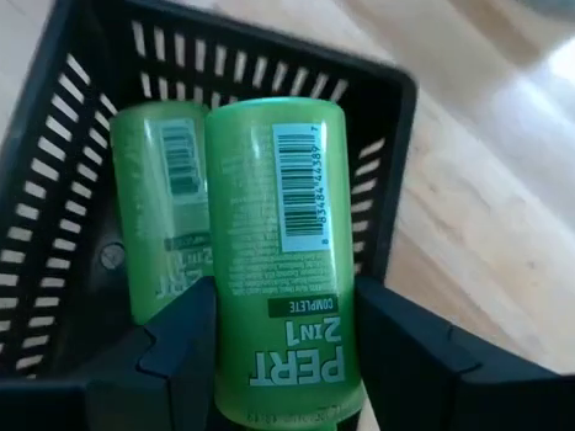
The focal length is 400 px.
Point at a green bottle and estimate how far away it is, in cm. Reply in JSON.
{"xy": [278, 234], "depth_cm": 8.8}
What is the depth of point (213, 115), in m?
0.096
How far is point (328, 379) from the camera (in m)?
0.087
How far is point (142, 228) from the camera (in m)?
0.132
